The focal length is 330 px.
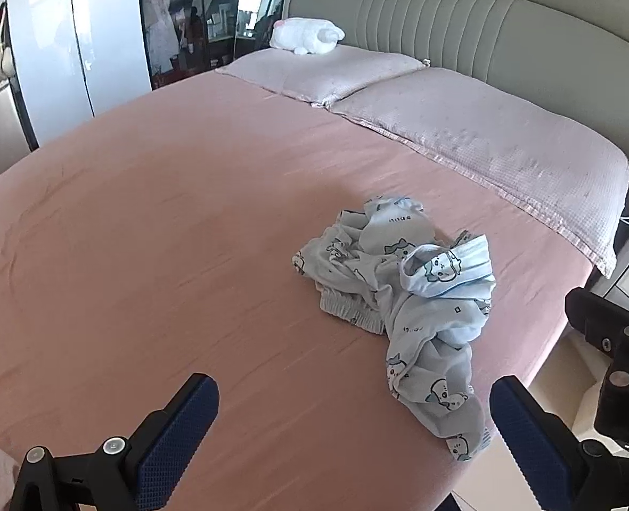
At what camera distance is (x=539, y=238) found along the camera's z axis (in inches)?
15.62

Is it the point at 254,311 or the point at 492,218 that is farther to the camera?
the point at 492,218

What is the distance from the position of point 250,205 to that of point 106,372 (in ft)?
0.98

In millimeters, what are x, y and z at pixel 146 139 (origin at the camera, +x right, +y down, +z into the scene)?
(-416, -287, 696)

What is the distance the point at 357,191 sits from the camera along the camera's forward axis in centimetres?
48.7

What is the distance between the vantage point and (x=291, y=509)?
19.9 centimetres

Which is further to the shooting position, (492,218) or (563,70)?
(563,70)

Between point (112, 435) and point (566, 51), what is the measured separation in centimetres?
107.0

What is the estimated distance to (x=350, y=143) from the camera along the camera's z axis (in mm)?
607

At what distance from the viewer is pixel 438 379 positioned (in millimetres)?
211

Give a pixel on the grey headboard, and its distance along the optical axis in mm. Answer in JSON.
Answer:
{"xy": [518, 33], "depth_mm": 575}

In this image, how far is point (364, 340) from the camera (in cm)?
30.7

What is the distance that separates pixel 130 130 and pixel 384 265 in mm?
832

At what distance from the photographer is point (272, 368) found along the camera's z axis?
0.29 metres

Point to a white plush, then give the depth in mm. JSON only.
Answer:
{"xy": [304, 36], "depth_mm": 982}

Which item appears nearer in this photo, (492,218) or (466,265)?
(466,265)

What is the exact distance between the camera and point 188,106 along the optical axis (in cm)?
83.7

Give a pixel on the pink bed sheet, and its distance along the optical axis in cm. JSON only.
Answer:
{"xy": [145, 247], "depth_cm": 42.1}

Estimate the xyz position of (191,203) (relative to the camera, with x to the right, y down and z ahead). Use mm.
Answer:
(-194, -83, 487)

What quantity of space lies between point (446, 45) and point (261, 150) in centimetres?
63.6
